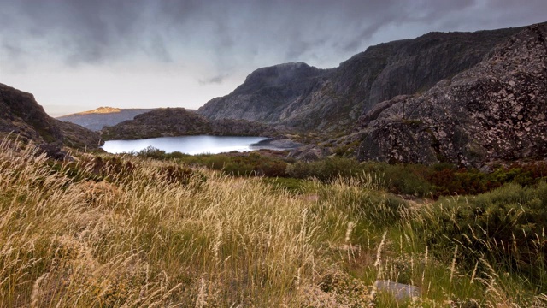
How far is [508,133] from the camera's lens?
1581cm

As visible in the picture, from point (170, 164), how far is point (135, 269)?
1191 cm

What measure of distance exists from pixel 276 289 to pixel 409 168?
12803 millimetres

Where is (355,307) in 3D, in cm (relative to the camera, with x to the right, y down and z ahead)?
(105, 196, 361)

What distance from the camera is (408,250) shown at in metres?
5.74

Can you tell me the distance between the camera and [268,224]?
6.03m

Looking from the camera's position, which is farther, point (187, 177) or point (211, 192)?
point (187, 177)

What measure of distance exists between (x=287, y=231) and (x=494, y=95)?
60.7 ft

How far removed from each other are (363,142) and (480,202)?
1413cm

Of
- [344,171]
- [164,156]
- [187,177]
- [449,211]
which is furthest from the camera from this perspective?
[164,156]

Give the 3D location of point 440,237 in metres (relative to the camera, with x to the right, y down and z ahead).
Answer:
(3.41, 1.70, 5.76)

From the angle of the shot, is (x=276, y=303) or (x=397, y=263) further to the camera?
(x=397, y=263)

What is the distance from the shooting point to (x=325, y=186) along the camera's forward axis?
12.9 meters

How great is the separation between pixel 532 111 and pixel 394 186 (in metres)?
10.2

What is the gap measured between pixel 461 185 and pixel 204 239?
11.6 m

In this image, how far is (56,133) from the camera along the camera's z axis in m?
69.8

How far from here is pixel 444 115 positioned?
18.1 meters

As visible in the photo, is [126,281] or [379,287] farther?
[379,287]

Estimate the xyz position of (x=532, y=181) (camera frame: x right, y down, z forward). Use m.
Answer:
(9.48, 1.02, 10.34)

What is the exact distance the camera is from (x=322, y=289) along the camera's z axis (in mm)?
4109

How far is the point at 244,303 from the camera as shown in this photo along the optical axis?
337 cm

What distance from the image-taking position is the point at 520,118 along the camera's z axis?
1603 cm

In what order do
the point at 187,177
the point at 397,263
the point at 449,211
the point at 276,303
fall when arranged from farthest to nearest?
1. the point at 187,177
2. the point at 449,211
3. the point at 397,263
4. the point at 276,303
